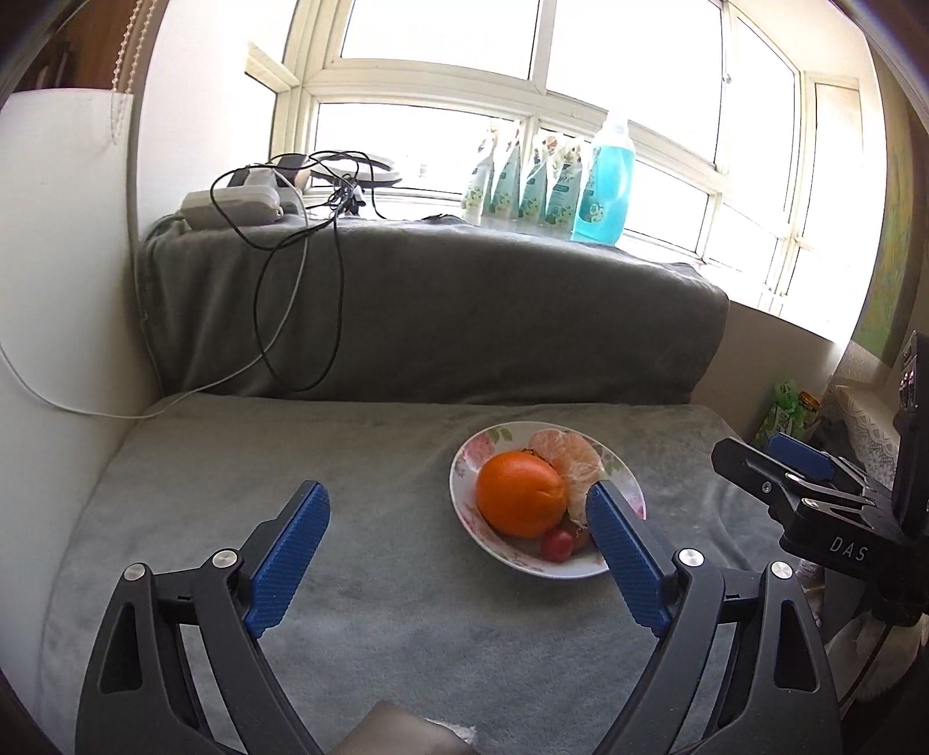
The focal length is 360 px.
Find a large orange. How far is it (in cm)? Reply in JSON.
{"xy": [521, 496], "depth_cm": 24.0}
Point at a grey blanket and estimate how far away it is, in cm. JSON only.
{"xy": [401, 611], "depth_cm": 20.7}
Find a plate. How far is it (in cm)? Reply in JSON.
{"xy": [508, 436], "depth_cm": 34.8}
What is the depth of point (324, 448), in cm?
32.9
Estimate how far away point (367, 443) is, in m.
0.345
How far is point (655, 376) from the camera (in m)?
0.478
